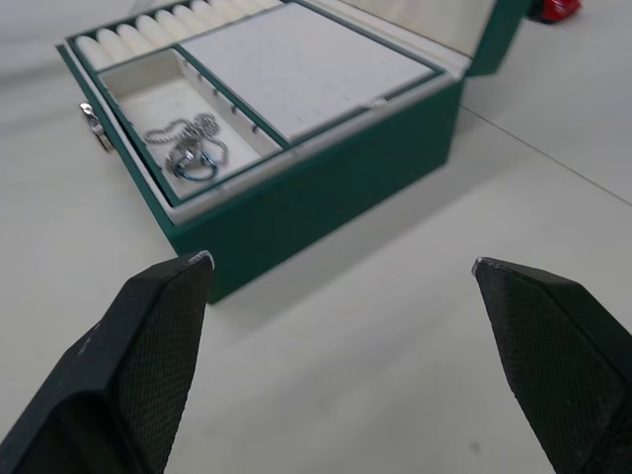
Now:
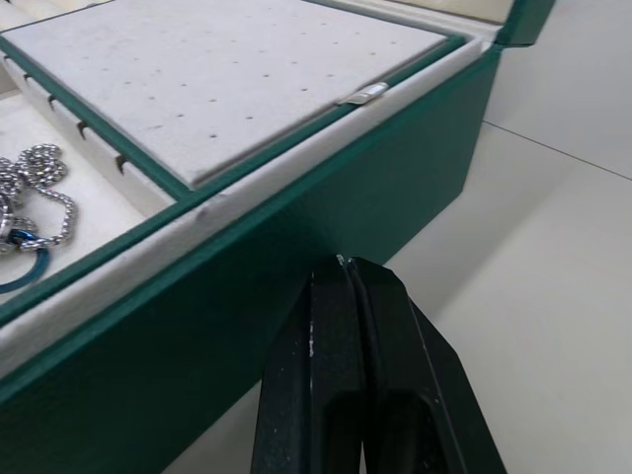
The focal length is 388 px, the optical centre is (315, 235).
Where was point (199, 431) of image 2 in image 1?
[281, 264]
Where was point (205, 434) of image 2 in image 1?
[284, 268]
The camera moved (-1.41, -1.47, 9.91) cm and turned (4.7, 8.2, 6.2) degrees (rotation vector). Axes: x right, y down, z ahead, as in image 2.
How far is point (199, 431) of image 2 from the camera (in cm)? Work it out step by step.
Match in image 1: (281, 264)
Lens distortion: small
Corrected for the turn = (281, 264) rotated by (-4.7, -8.2, -6.2) degrees = (229, 304)
Parallax in y = 304 − 431 = -127 px
Pixels from centre = 304 − 235 = 69 px
Depth = (focal length × move down − pixels from centre × move ahead) ÷ parallax = (388 × (-1.47) − 69 × 9.91) ÷ (-127) = (-570.36 − 683.79) ÷ (-127) = -1254.15 ÷ (-127) = 9.9 cm
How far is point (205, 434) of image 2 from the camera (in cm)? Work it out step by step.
Match in image 1: (284, 268)
Lens distortion: small
Corrected for the turn = (284, 268) rotated by (-4.7, -8.2, -6.2) degrees = (232, 308)
Parallax in y = 308 − 434 = -126 px
Pixels from centre = 308 − 235 = 73 px
Depth = (focal length × move down − pixels from centre × move ahead) ÷ parallax = (388 × (-1.47) − 73 × 9.91) ÷ (-126) = (-570.36 − 723.43) ÷ (-126) = -1293.79 ÷ (-126) = 10.3 cm
